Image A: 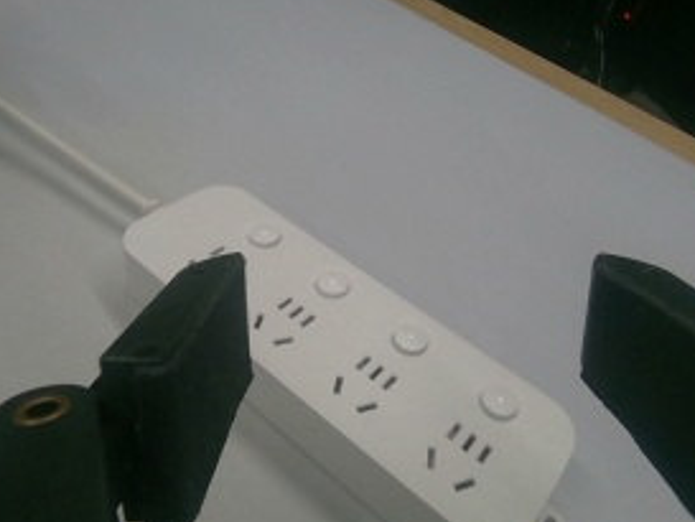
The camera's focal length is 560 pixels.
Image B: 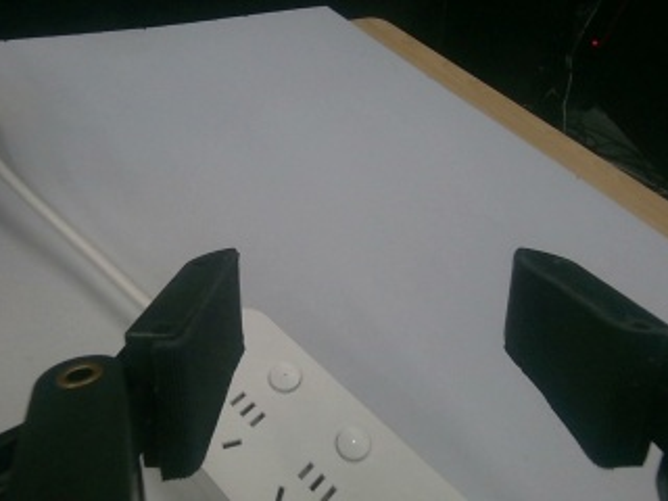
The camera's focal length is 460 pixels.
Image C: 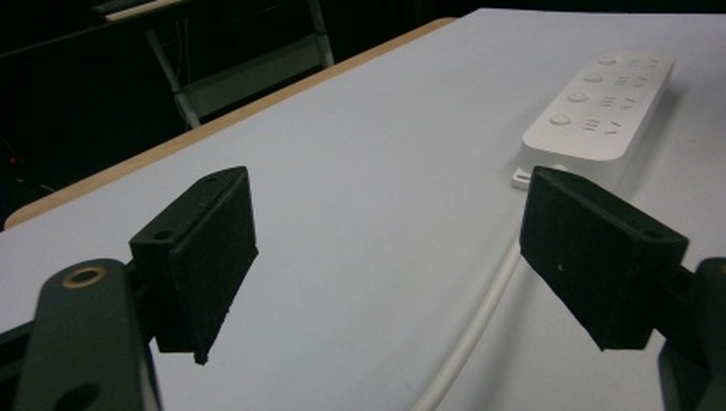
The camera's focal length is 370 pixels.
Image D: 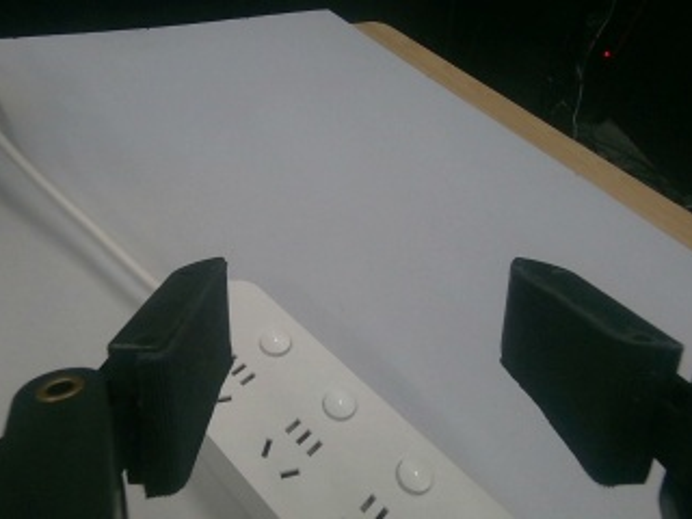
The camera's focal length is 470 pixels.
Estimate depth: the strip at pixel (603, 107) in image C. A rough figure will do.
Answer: I'd estimate 30 cm.
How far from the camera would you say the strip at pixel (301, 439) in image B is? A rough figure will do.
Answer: About 19 cm from the camera.
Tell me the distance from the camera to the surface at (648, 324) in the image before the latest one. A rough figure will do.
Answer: That's 8 cm.
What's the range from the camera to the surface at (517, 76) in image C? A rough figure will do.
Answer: Maybe 46 cm.
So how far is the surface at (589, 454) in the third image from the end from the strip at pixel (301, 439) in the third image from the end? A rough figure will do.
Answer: Just about 14 cm.
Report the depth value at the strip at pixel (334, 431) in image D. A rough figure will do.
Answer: Roughly 20 cm from the viewpoint.
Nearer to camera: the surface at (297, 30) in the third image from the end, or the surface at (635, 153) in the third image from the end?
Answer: That's the surface at (297, 30) in the third image from the end.
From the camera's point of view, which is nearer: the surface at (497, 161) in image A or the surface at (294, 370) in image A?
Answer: The nearer one is the surface at (294, 370) in image A.
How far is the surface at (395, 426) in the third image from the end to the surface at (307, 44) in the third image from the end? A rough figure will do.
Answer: My estimate is 45 cm.
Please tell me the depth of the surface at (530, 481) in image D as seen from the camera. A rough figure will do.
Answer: The depth is 24 cm.
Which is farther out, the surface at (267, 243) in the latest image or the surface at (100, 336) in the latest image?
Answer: Looks like the surface at (267, 243) in the latest image.
